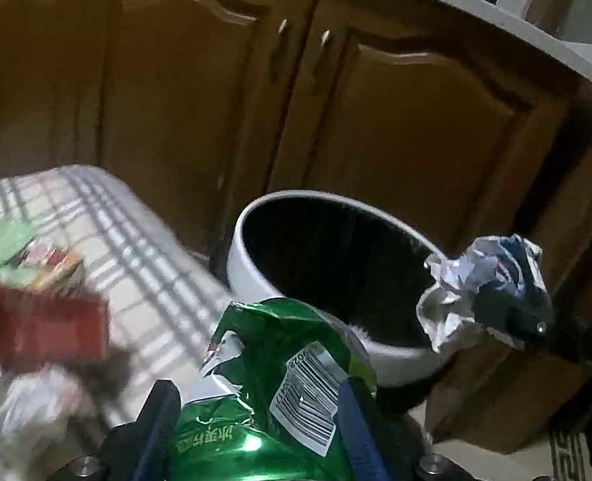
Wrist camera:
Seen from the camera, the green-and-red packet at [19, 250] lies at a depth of 21cm.
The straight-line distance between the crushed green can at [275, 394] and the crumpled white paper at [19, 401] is 10cm.
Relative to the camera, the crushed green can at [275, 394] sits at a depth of 10cm.
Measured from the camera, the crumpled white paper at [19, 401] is 12cm away.
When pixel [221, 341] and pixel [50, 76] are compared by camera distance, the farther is pixel [50, 76].
